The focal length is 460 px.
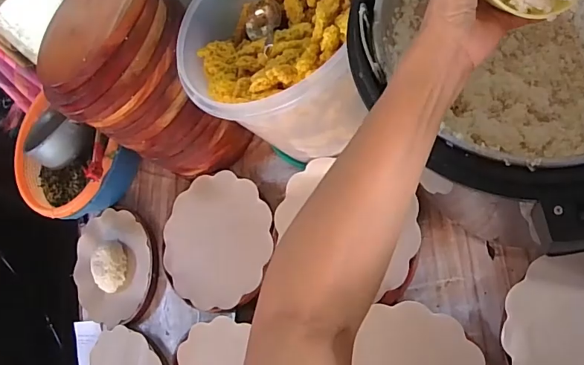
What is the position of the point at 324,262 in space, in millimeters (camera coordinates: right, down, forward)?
(19, 49, 283)

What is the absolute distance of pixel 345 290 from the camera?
0.942 feet

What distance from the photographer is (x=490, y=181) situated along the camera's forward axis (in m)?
0.327

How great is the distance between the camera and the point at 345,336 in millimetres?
302

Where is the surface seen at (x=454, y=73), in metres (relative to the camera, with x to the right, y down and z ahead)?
(0.112, -0.077, 0.300)

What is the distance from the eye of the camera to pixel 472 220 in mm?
582

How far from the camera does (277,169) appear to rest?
2.694 feet

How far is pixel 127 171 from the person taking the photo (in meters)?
0.937

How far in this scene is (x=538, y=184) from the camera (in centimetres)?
31.0

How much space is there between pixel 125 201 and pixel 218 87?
48.4cm

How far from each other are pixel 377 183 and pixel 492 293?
16.78 inches

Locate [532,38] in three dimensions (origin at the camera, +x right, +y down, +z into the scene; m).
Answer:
(0.306, -0.192, 0.517)

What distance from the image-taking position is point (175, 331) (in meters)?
0.828

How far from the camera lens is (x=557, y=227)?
306 mm
